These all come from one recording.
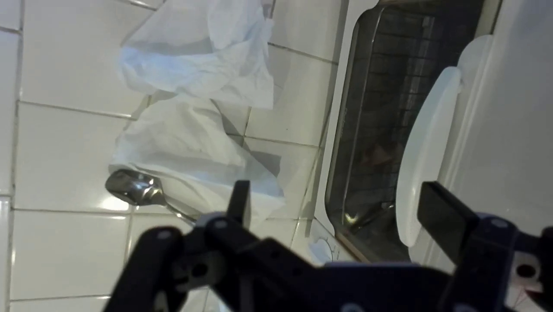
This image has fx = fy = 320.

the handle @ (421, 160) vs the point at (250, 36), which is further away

point at (250, 36)

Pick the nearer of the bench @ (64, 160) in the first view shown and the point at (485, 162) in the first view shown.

point at (485, 162) in the first view shown

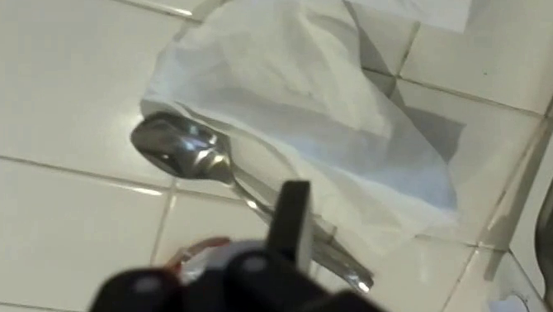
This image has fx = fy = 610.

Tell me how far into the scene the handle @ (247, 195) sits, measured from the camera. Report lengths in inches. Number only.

15.6

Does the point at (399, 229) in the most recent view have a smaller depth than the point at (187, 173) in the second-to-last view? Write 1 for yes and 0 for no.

0

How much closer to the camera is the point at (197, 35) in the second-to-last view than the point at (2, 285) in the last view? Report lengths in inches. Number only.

3.8

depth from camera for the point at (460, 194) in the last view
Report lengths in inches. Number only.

16.3

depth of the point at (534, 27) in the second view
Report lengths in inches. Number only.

14.0

